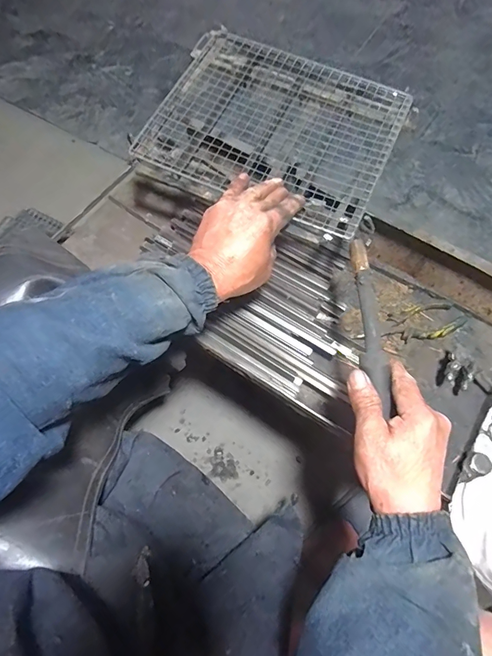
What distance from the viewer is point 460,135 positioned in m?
1.236

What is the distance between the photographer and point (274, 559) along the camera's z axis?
47.1 cm

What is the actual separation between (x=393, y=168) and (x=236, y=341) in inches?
38.07

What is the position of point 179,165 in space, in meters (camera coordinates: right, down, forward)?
(-0.081, -0.199, 0.492)

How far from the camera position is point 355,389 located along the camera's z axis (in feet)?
1.161

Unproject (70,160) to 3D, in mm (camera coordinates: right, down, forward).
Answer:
(-541, -516, 1234)

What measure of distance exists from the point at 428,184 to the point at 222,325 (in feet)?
3.171

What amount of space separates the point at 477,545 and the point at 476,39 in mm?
1711

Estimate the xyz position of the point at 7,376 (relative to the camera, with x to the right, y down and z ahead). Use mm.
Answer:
(-169, 34, 281)

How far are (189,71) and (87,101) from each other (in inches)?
37.89

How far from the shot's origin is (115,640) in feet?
1.211

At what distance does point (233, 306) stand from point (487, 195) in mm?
1003

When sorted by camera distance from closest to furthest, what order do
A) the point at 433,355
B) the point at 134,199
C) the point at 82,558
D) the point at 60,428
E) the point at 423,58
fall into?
1. the point at 60,428
2. the point at 82,558
3. the point at 433,355
4. the point at 134,199
5. the point at 423,58

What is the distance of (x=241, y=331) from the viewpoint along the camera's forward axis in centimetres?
51.8

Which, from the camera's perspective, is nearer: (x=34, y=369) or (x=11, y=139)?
(x=34, y=369)

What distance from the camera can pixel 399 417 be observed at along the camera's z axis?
1.083 feet

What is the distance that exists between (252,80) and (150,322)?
39.4 centimetres

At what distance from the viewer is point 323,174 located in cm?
48.4

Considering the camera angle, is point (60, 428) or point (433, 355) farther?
point (433, 355)

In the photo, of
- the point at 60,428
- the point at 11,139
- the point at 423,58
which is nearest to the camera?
the point at 60,428

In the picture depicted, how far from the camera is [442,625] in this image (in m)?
0.274

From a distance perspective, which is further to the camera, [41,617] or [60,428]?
[60,428]

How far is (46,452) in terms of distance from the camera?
309mm
